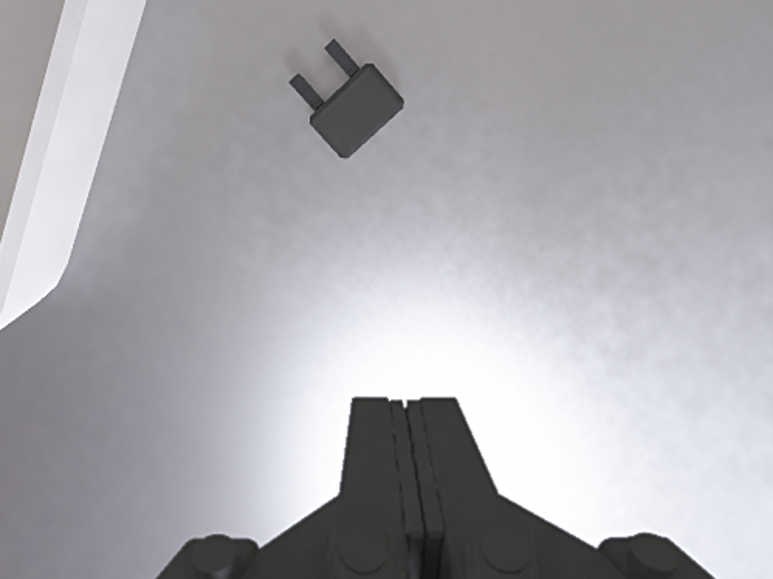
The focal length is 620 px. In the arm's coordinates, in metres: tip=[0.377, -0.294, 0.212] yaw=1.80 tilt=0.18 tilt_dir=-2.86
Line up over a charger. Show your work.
Charger: pixel (350, 104)
Spot straight below the gripper: (359, 189)
Gap right in the picture: about -0.005 m
Gap up in the picture: about 0.041 m
Picture right, in the arm's axes = (cos(yaw), sin(yaw)) = (cos(1.80), sin(1.80)) = (-0.227, 0.974)
Picture up, in the arm's axes = (-sin(yaw), cos(yaw)) = (-0.974, -0.227)
Move = gap right * picture right + gap up * picture up = -0.005 * (-0.227, 0.974) + 0.041 * (-0.974, -0.227) = (-0.039, -0.014) m
Goal = tip + move = (0.377, -0.294) + (-0.039, -0.014) = (0.338, -0.308) m
Distance to move = sqrt((-0.039)^2 + (-0.014)^2) = 0.041 m
Lined up before the move (within 0.02 m)? 0.041 >= 0.02, so no
